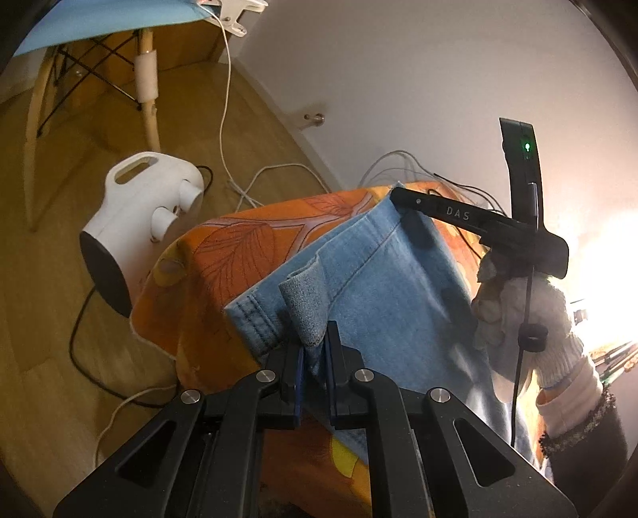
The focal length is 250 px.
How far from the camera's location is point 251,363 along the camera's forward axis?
4.26 inches

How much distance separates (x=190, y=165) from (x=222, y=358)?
0.290 metres

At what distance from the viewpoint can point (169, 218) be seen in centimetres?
24.3

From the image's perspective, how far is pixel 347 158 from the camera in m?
0.731

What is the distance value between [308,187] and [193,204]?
50.4 centimetres

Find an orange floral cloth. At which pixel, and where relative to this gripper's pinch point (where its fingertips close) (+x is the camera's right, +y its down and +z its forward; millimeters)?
[223,255], offset (-49, -40, -3)

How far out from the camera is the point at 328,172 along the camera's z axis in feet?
2.619

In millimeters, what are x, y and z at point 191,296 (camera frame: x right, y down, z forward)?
(-69, 18, 125)

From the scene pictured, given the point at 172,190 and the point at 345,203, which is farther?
the point at 172,190

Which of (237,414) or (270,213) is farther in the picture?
(270,213)

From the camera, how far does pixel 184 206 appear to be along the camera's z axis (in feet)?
0.886

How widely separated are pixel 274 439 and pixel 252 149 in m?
0.740

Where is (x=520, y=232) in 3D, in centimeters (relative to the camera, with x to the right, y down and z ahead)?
(13.6, -2.1, 11.8)

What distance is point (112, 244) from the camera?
0.600ft

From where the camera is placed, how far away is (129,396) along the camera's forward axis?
273mm

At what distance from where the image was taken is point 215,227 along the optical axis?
13.3cm

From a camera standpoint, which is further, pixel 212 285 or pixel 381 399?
pixel 212 285

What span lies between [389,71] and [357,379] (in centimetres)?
76.6
